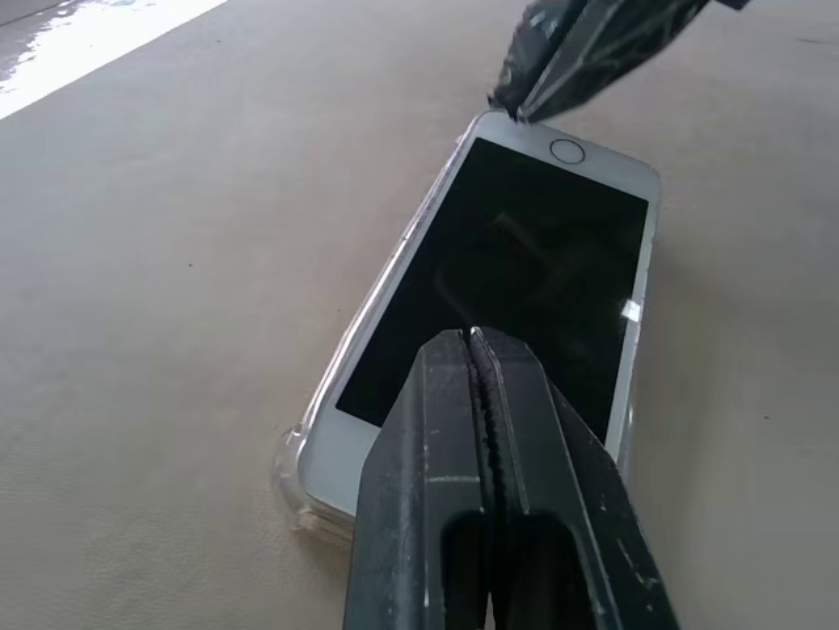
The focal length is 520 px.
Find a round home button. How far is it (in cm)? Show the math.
Position in the image: (569, 151)
Endpoints: (551, 150), (584, 150)
Size in pixels = 584 − 551 = 33 px
Actual size ≈ 1.0 cm
Depth = focal length × actual size / size in pixels = 520 × 1.0 / 33 = 15.8 cm
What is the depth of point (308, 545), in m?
0.09
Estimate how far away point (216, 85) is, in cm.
17.0
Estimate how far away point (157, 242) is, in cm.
12.7
